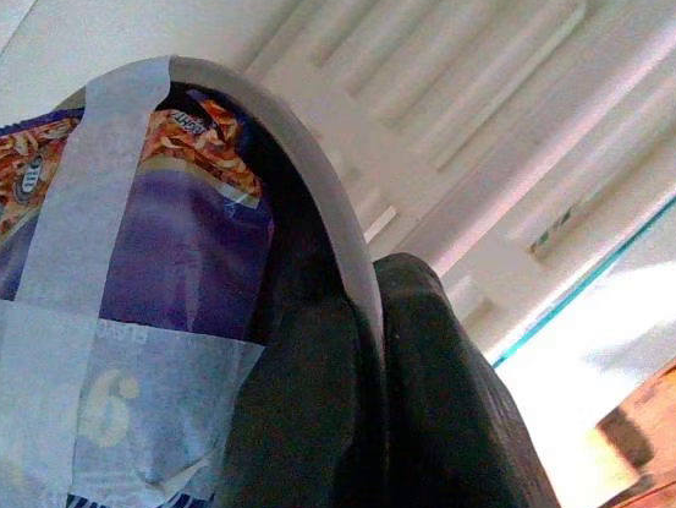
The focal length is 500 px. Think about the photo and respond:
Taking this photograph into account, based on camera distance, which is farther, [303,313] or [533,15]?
[533,15]

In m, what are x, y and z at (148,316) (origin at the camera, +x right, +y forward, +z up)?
(-0.036, 0.090, -0.012)

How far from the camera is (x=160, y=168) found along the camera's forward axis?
0.332ft

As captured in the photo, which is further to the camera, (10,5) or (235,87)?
(10,5)

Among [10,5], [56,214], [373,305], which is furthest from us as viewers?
[10,5]

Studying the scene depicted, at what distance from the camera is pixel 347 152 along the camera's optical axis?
0.872 ft

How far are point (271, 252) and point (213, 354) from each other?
25mm

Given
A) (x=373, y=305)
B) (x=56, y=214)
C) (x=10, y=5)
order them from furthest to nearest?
(x=10, y=5) → (x=56, y=214) → (x=373, y=305)

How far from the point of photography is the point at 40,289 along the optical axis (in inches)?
3.90

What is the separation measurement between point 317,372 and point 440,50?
0.758 ft

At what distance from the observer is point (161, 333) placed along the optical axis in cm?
9.0

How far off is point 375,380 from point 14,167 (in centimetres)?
11.3

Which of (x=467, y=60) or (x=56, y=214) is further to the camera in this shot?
(x=467, y=60)

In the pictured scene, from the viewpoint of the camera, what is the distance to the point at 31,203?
0.379 ft

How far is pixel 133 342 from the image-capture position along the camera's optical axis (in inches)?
3.50

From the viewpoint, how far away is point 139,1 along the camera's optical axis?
0.776 ft

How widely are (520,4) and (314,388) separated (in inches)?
9.59

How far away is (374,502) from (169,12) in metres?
0.265

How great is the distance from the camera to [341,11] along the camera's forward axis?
279 millimetres

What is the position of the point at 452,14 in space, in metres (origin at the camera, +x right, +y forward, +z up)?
(0.059, 0.252, 0.124)

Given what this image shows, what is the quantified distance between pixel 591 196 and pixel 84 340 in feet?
0.656

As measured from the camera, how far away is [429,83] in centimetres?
25.3

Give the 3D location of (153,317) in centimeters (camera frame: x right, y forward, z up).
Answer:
(-3.5, 9.0, -1.2)
